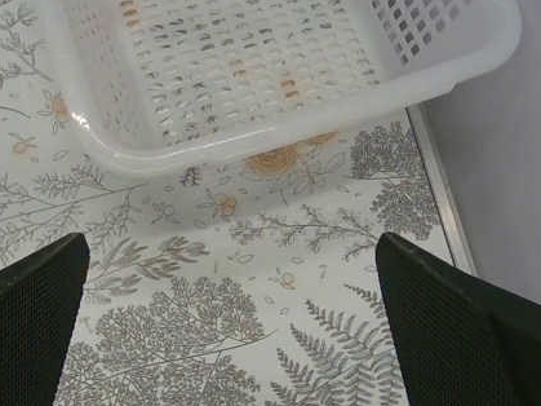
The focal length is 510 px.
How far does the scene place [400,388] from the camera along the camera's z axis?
1.125ft

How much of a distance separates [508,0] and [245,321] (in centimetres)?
25.7

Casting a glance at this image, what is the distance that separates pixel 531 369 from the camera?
0.247 feet

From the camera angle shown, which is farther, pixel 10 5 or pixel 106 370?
pixel 10 5

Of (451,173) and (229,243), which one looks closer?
(229,243)

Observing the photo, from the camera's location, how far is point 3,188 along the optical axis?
339 mm

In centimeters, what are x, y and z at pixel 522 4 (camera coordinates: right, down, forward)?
(15.7, -12.4, 32.0)

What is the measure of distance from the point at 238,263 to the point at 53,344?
0.231 meters

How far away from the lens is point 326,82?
0.387 metres

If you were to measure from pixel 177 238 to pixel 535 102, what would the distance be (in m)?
0.247

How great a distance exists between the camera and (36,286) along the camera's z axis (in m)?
0.109

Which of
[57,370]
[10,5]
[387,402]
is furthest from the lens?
[10,5]

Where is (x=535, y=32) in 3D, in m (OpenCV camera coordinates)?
(0.162, -0.104, 0.316)

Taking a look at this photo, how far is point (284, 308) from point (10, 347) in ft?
0.850

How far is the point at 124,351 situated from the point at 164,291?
45mm

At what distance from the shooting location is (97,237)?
0.340 metres

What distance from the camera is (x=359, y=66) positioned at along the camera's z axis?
39.3 cm

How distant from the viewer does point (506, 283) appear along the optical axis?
36.9 cm

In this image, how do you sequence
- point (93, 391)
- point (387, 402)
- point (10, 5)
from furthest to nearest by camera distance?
point (10, 5)
point (387, 402)
point (93, 391)

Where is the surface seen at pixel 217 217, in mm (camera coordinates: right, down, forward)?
(-37, 10, 355)

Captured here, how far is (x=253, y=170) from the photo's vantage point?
0.367 m

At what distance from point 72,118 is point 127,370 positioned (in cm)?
16.6
